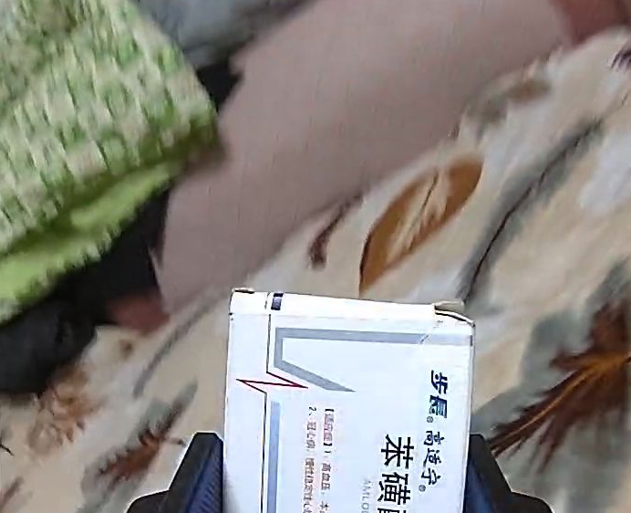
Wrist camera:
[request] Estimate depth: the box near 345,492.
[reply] Depth: 10.2 centimeters.
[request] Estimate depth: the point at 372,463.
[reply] Depth: 10.2 centimeters.
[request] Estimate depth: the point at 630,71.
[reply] Depth: 46.7 centimeters.
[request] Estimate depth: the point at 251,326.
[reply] Depth: 11.4 centimeters.
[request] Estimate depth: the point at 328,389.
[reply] Depth: 10.8 centimeters.
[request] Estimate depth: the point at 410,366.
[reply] Depth: 10.5 centimeters.
